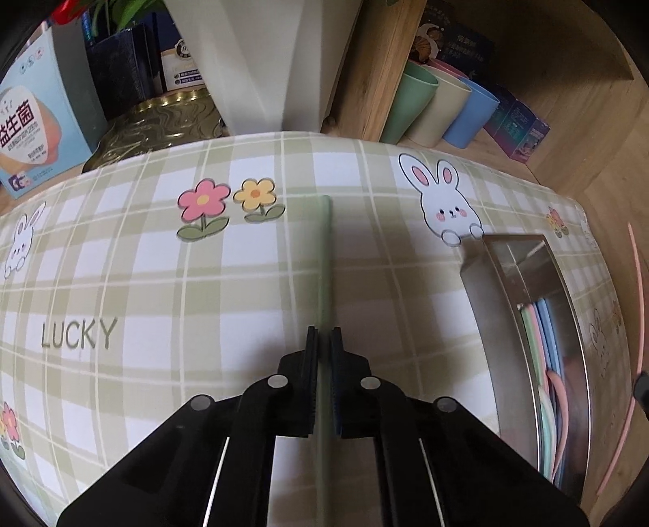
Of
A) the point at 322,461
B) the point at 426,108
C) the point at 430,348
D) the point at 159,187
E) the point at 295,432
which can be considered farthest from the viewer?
the point at 426,108

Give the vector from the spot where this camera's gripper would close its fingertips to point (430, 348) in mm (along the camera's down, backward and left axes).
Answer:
(13, -6, -66)

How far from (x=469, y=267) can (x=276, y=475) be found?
17.5 cm

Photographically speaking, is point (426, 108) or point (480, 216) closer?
point (480, 216)

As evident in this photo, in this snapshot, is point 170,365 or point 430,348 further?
point 430,348

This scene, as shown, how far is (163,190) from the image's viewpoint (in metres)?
0.163

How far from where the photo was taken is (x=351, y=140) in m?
0.195

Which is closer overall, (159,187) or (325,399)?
(325,399)

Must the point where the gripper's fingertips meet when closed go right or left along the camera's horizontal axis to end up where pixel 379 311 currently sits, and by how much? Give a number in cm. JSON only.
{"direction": "right", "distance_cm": 3.4}

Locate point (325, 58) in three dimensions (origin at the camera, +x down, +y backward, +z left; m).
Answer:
(-0.173, -0.150, -0.003)

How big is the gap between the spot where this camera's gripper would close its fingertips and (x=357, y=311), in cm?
2.5

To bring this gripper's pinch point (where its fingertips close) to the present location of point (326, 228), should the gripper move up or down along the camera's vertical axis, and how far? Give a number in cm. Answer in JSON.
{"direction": "up", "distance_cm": 6.2}

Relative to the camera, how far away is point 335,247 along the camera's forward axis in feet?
0.522

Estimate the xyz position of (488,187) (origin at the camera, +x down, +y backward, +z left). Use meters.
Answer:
(-0.094, -0.228, -0.189)

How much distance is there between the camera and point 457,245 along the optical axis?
17.9 cm

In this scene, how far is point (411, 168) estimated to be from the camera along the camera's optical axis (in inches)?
7.76

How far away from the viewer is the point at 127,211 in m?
0.150

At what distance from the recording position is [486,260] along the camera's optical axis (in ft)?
0.435

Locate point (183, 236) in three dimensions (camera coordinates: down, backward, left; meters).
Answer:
(-0.022, -0.148, 0.093)

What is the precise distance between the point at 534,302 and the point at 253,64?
0.992 feet

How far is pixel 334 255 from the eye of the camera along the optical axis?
156 mm

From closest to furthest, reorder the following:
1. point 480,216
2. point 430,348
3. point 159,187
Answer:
point 430,348, point 159,187, point 480,216

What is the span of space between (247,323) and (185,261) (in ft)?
0.189

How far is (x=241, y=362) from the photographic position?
119mm

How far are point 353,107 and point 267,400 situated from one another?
9.58 inches

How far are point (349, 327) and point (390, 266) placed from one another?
0.051 m

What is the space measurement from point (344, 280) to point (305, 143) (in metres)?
0.122
